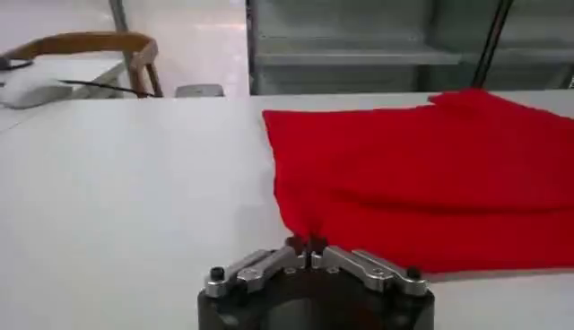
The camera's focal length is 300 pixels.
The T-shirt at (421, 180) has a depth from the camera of 325 mm.
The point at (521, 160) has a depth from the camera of 370 mm.
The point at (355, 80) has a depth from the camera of 1608 mm.
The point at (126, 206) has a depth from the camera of 286 mm.
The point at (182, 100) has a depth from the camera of 541 mm.
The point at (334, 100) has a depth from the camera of 554 mm.
